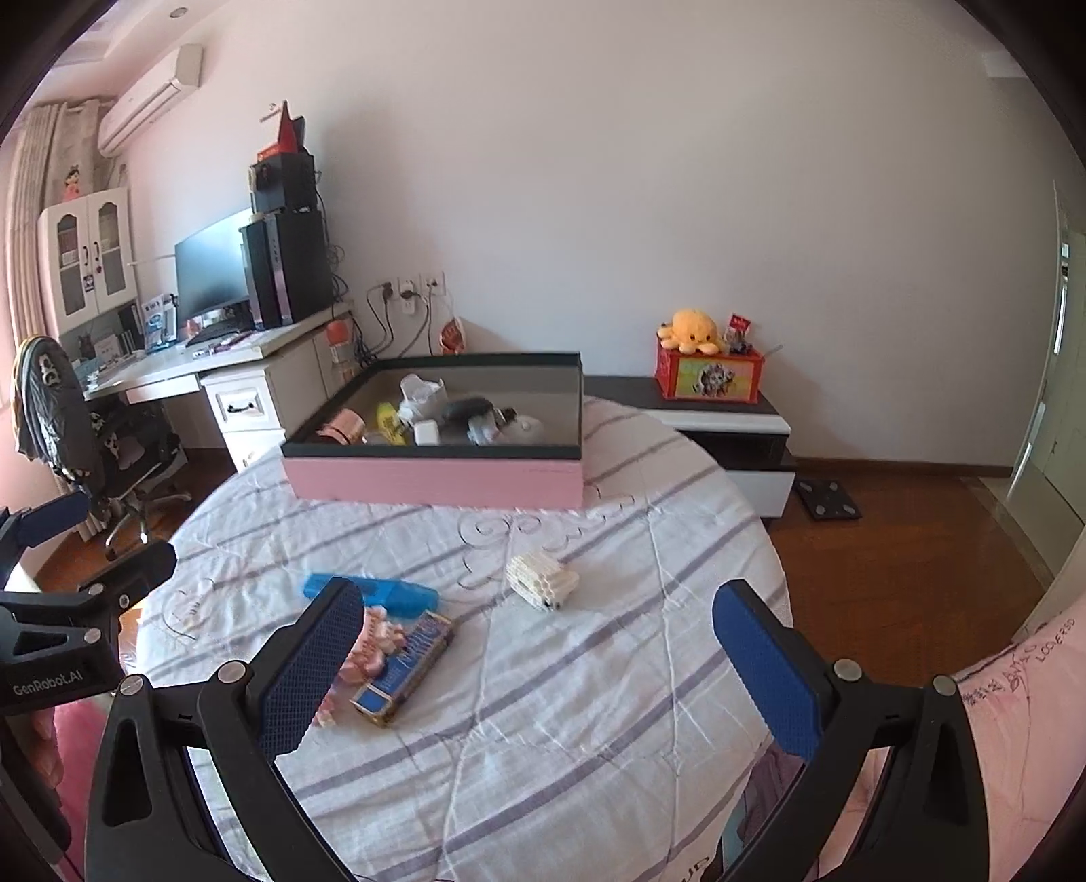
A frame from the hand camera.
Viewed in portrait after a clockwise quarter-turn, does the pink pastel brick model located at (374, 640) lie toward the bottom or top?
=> Top
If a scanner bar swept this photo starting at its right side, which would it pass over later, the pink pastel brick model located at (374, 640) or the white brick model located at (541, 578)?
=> The pink pastel brick model
